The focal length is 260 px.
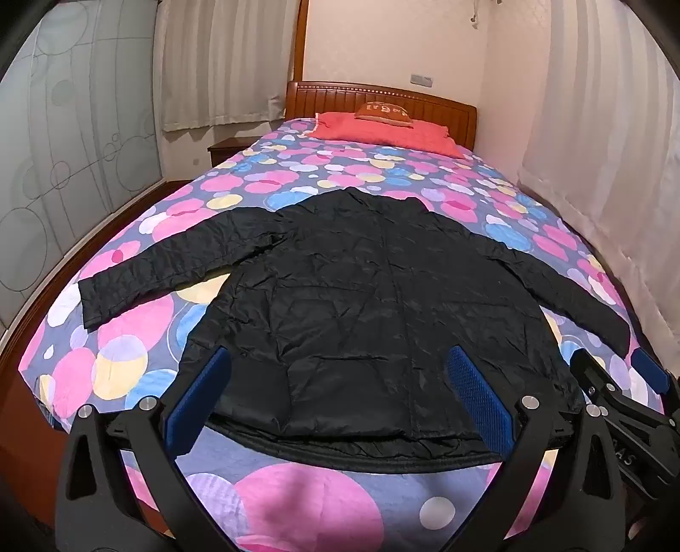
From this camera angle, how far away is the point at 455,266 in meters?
0.445

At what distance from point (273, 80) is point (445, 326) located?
2.005 m

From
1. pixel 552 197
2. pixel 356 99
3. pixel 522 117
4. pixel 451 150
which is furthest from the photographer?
pixel 356 99

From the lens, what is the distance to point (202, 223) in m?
0.461

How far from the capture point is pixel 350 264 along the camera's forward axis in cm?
41.0

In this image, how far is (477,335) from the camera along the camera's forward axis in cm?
31.1

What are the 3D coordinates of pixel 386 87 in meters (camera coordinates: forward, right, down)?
(1.535, 0.339, -1.358)

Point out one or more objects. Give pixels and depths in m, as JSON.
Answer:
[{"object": "crinkly black quilted jacket", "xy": [361, 306], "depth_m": 0.325}, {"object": "orange wooden headboard", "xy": [379, 95], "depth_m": 1.564}, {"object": "pink-and-blue bubble-print cover", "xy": [297, 488], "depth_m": 0.169}]

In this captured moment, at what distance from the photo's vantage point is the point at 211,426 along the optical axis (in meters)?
0.202

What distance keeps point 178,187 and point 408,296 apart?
2544 mm

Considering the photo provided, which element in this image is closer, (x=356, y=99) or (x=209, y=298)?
(x=209, y=298)

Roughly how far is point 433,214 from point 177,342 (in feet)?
1.907

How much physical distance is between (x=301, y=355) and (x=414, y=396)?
0.412ft

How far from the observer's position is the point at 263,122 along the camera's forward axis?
1773 millimetres

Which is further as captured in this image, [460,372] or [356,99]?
[356,99]

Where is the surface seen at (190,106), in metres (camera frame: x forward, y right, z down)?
(1.572, -1.246, -1.385)

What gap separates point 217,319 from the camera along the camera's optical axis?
0.953ft

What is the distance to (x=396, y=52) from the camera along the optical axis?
1366 millimetres
